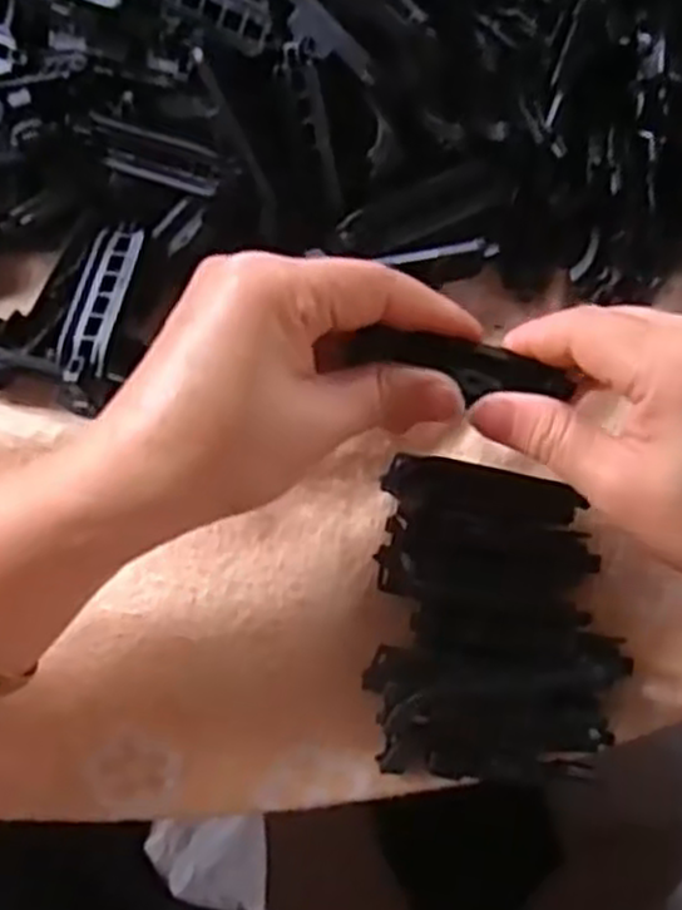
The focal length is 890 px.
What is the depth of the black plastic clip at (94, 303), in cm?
32.9
